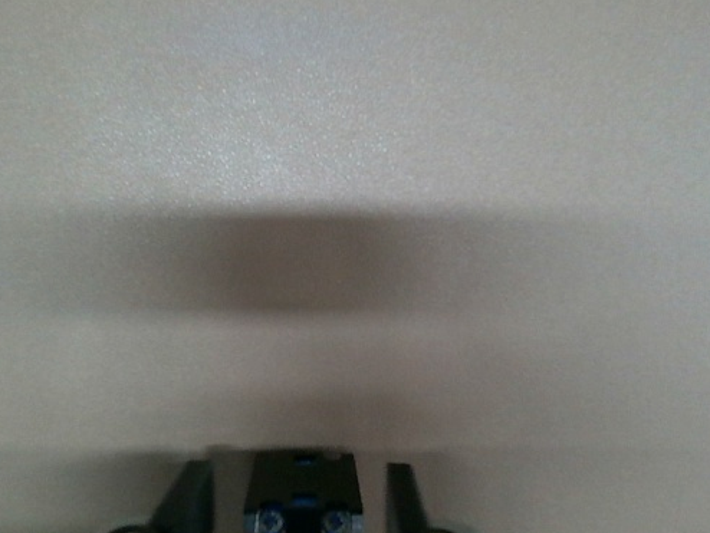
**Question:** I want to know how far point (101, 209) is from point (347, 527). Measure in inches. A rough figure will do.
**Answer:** 4

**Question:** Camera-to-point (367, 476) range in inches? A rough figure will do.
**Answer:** 6

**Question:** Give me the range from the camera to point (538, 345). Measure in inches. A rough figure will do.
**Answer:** 6

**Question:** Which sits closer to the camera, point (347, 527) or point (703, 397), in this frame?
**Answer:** point (347, 527)

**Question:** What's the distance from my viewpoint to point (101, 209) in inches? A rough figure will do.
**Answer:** 6

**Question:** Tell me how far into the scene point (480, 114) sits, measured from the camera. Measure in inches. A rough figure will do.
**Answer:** 6

